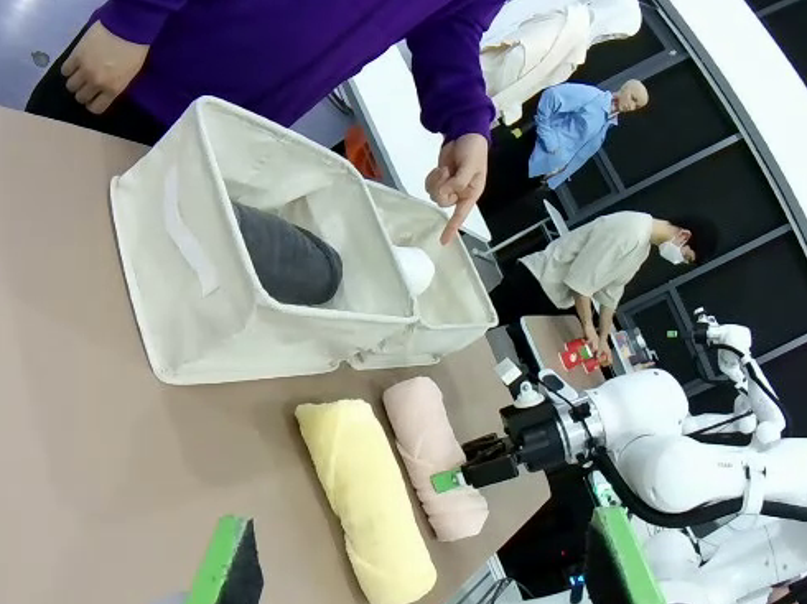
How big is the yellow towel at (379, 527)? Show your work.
True span ≈ 21.0 cm
Edges: (332, 404), (408, 602)
Span in the image = √((408 - 332)² + (602 - 404)²) = 212 px
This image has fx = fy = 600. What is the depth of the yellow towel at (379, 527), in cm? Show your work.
Depth = focal length · true span / span in the image = 600 · 21.0 / 212 = 59.4 cm
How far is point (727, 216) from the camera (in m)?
3.56
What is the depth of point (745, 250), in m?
3.50
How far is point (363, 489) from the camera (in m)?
0.57
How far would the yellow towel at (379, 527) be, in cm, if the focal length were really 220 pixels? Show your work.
Depth = focal length · true span / span in the image = 220 · 21.0 / 212 = 21.8 cm
